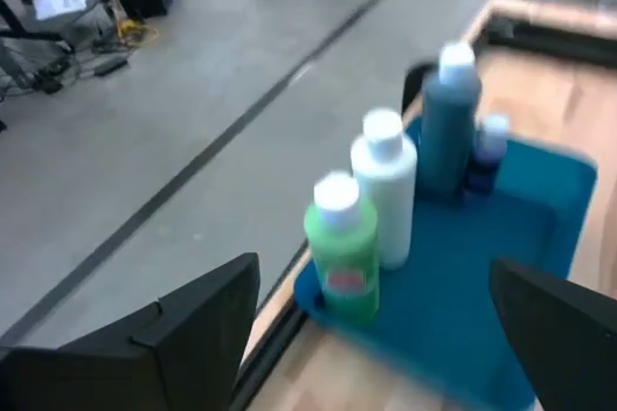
Which of the two, the small bottle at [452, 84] or the cap at [335, 188], is physically smaller? Answer in JSON.
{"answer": "cap"}
The small bottle stays where it is. Does the cap at [335, 188] need to be moved left or right to reach it? Answer in JSON.
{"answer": "right"}
With the cap at [335, 188] as the reference, is the small bottle down or up on screen? Answer in JSON.
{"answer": "up"}
